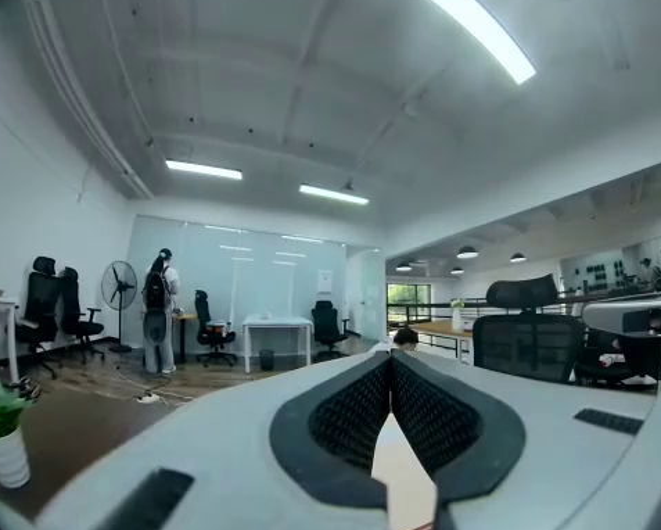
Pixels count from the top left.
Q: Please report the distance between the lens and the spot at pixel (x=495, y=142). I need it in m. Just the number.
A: 2.19
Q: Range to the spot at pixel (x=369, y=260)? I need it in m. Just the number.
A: 5.22
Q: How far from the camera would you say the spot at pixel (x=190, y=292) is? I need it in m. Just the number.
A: 3.65
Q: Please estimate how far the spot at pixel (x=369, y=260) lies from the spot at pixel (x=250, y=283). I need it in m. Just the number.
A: 2.80
